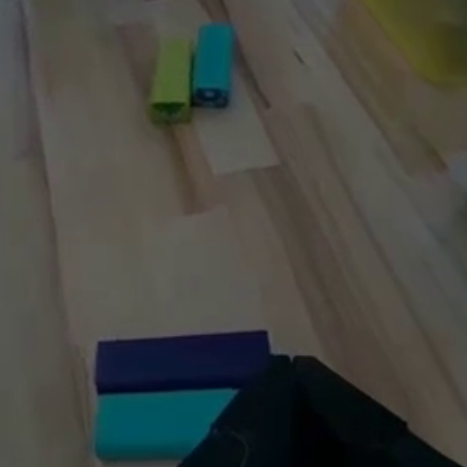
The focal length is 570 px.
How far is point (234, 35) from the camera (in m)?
0.421
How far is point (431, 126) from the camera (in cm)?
36.4
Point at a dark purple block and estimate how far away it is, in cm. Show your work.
Pixel: (190, 361)
Opposite edges: (181, 337), (184, 389)
Span in pixels = sqrt((184 - 181)^2 + (389 - 337)^2) = 52 px
True span: about 2.4 cm
Distance from the camera = focal length * true span / span in pixels = 570 * 2.4 / 52 = 26.3 cm
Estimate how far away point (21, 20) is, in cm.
42.8
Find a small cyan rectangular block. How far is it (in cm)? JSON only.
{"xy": [215, 54], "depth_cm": 38.0}
